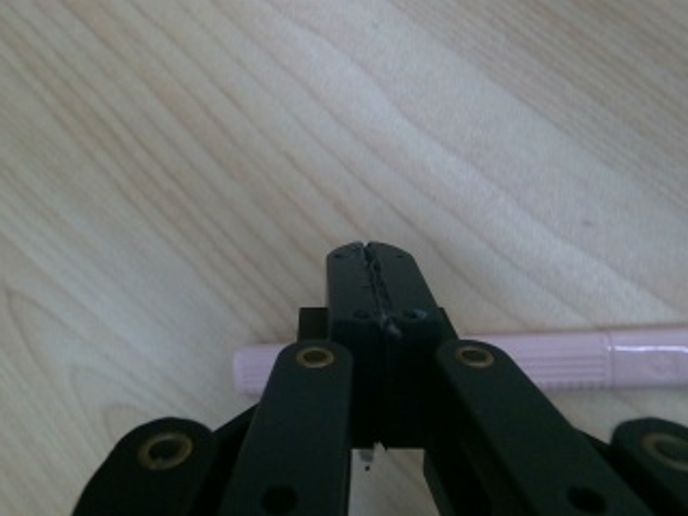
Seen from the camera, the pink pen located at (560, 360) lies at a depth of 4.2 inches.
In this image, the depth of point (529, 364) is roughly 4.2 inches.
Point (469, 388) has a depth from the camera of 2.5 inches.
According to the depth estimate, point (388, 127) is 4.5 inches from the camera.
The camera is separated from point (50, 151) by 5.2 inches.
